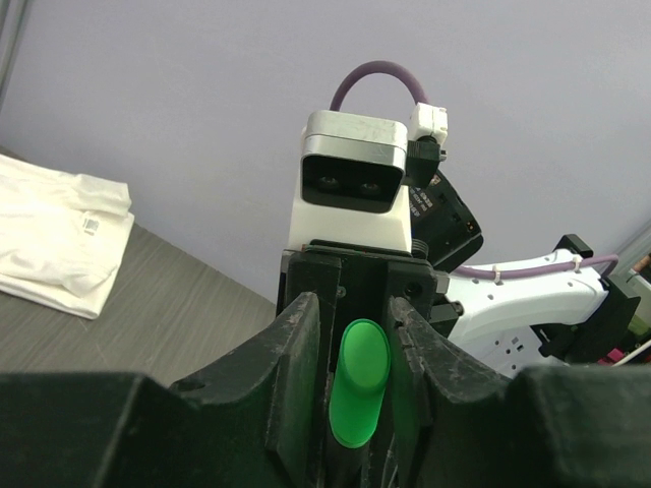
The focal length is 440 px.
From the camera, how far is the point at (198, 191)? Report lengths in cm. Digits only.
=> 77.8
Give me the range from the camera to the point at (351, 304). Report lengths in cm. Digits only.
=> 19.8
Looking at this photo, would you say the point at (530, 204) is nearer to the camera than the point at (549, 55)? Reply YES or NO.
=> NO
